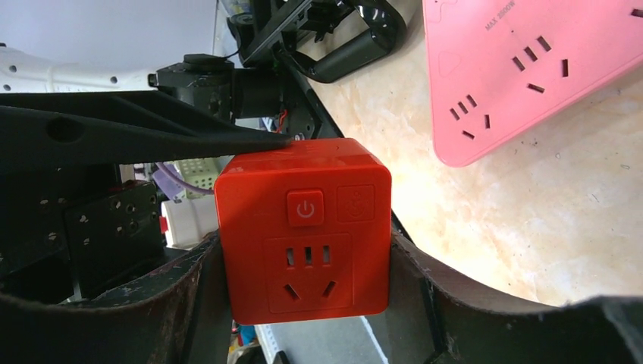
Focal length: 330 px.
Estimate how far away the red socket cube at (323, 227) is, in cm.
11.1
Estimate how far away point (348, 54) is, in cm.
27.9
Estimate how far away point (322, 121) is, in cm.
37.5
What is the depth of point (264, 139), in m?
0.13
